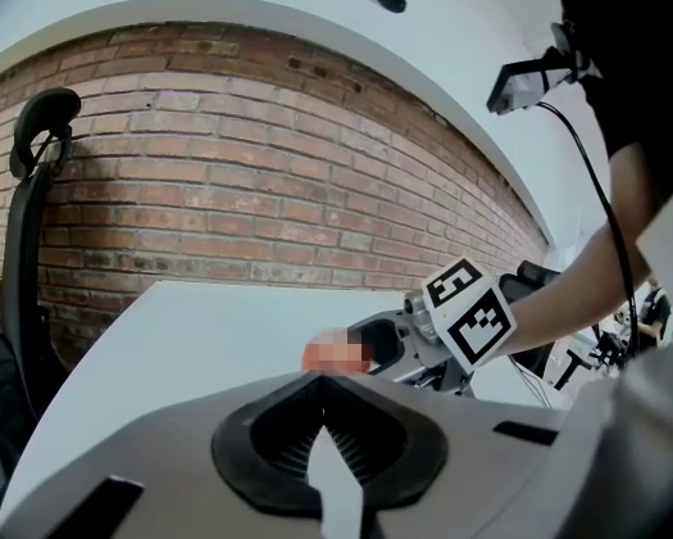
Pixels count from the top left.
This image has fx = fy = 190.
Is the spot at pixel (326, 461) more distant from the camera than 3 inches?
yes

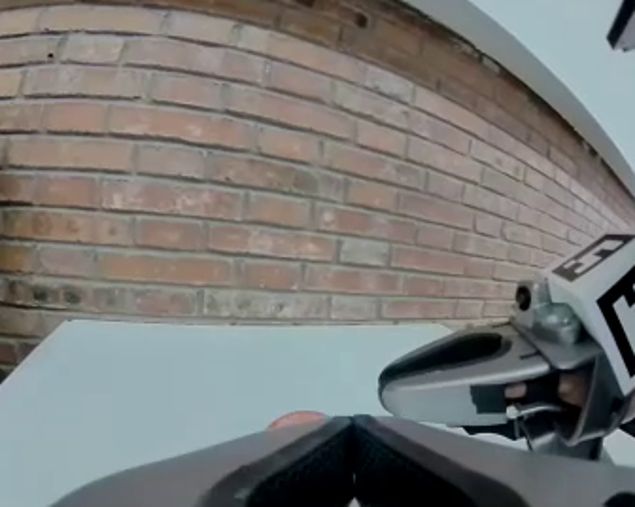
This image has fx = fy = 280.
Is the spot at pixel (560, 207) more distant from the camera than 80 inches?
no

